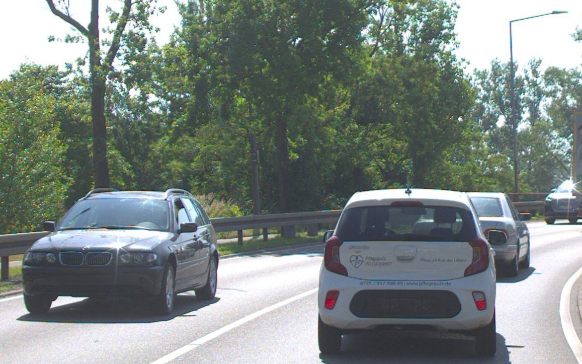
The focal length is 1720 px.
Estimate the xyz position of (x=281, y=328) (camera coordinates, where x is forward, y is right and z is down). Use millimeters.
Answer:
(18366, -104, 1544)

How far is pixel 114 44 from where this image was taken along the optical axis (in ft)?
110

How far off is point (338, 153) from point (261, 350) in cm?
4373

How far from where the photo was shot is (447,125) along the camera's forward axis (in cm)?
6050

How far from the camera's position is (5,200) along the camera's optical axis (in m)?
37.9

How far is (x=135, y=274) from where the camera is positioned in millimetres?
19766

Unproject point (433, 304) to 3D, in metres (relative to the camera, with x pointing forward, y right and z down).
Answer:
(14.64, 1.21, 1.04)

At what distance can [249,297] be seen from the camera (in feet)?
74.3

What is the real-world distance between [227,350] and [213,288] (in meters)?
8.60

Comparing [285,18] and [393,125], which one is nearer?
[285,18]

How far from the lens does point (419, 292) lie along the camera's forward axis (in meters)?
14.5

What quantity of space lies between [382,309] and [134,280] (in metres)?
6.64

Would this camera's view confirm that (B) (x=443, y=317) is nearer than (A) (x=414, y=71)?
Yes

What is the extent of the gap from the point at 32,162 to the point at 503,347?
2810 cm

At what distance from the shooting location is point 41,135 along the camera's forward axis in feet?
142

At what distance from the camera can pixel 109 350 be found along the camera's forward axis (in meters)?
15.9

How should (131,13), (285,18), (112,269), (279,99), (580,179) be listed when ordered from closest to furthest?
(112,269), (131,13), (285,18), (279,99), (580,179)

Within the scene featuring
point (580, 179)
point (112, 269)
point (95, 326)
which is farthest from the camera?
point (580, 179)

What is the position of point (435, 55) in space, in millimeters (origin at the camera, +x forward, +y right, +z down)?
(65730, 5526, -4790)

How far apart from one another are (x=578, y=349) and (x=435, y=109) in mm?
44304

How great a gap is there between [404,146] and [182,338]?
45891 millimetres

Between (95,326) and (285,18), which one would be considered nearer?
(95,326)

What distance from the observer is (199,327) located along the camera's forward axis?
1818cm
